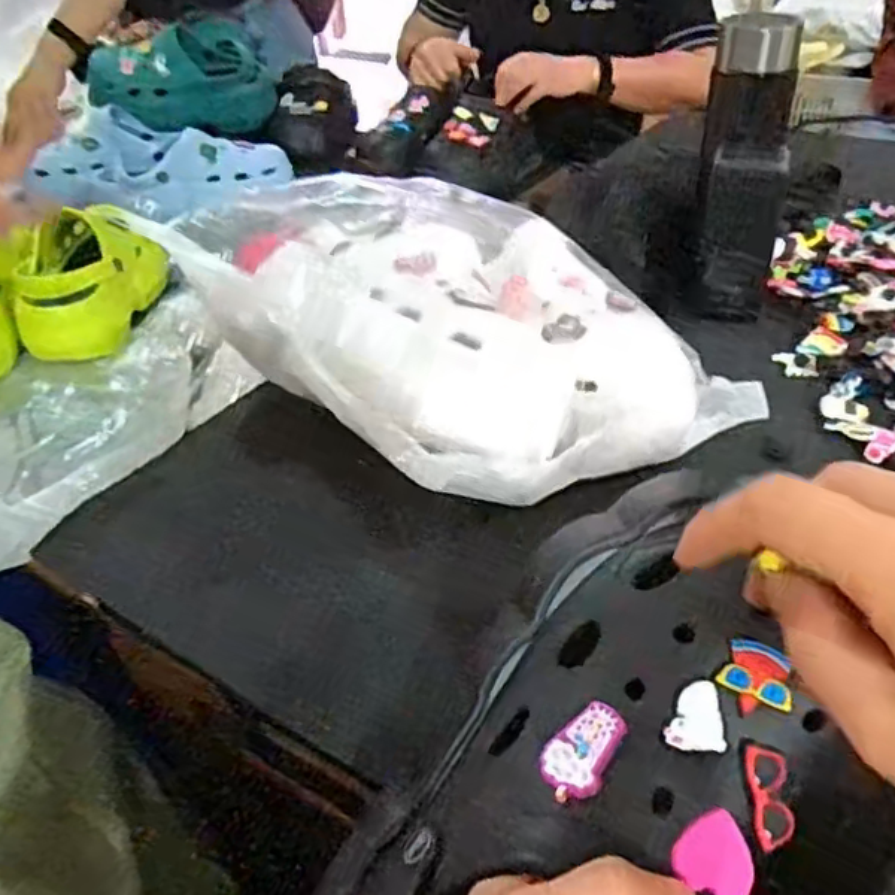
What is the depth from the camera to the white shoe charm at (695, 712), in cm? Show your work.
Edge pixels: (695, 681), (694, 752)
Actual size parallel to the image plane ≈ 2.4 cm
Size in the image = √((695 − 694)² + (752 − 681)²) = 71 px
Focal length ≈ 830 px
Distance = focal length × actual size ÷ size in the image = 830 × 2.4 ÷ 71 = 28.1 cm
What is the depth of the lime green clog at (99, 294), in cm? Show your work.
Edge pixels: (9, 280), (170, 280)
Actual size parallel to the image plane ≈ 17.4 cm
Size in the image = 170 − 9 = 161 px
Distance = focal length × actual size ÷ size in the image = 830 × 17.4 ÷ 161 = 89.7 cm
